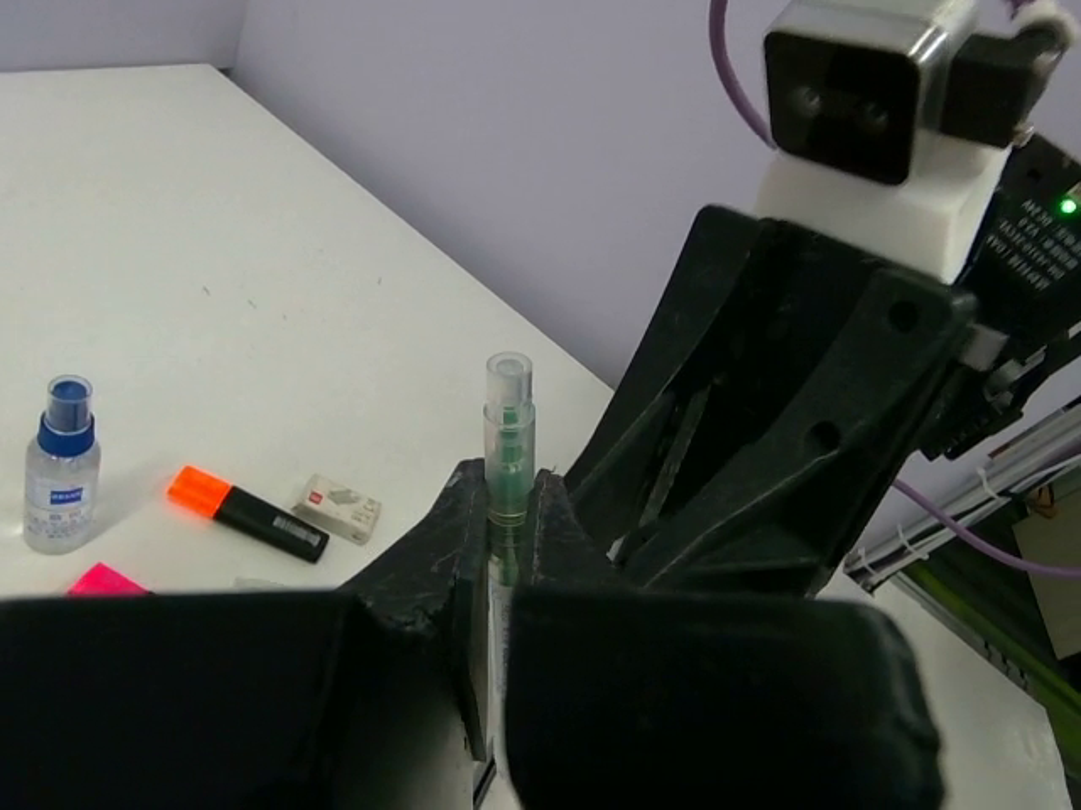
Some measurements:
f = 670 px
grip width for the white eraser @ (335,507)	32 mm.
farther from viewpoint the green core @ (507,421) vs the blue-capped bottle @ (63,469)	The blue-capped bottle.
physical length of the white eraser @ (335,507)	56 mm.
